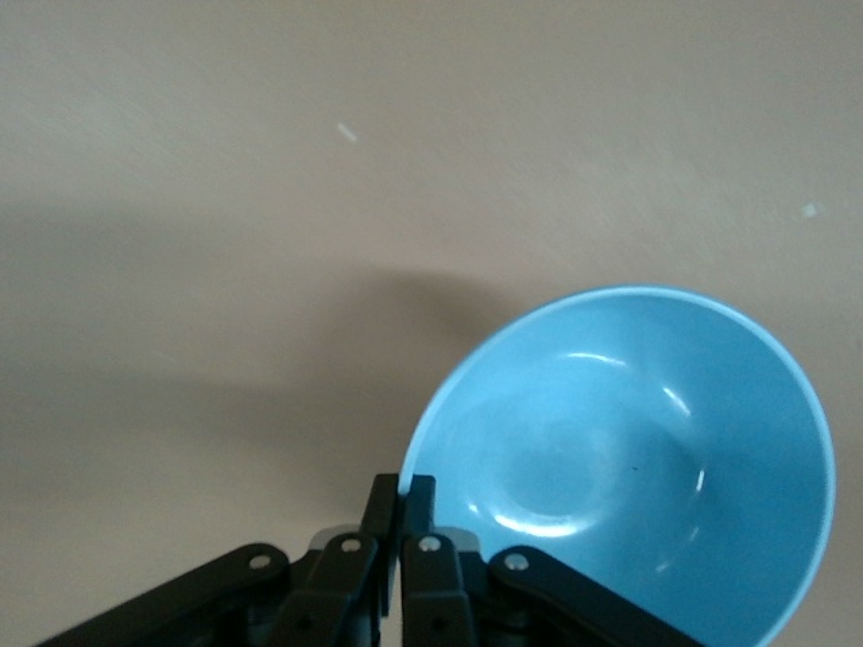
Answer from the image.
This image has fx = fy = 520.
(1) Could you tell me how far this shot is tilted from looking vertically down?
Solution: 12 degrees
